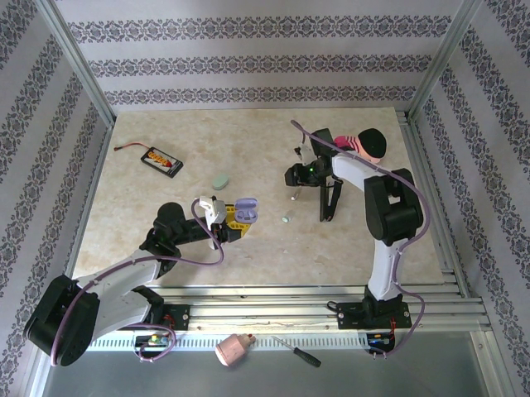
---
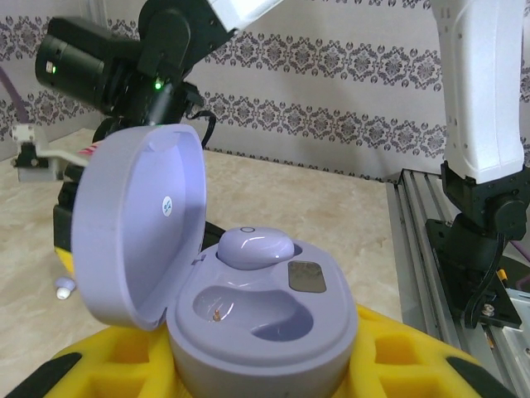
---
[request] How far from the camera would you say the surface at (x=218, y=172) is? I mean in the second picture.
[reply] about 632 millimetres
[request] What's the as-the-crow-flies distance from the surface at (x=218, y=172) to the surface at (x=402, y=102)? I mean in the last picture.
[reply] about 393 millimetres
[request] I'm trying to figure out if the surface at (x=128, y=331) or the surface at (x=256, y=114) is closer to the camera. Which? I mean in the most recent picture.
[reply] the surface at (x=128, y=331)
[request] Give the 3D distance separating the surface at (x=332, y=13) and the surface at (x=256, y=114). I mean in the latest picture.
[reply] about 250 millimetres
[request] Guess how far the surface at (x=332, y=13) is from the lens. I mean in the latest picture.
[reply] about 610 millimetres
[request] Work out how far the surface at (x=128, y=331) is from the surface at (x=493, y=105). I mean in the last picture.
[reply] about 364 millimetres
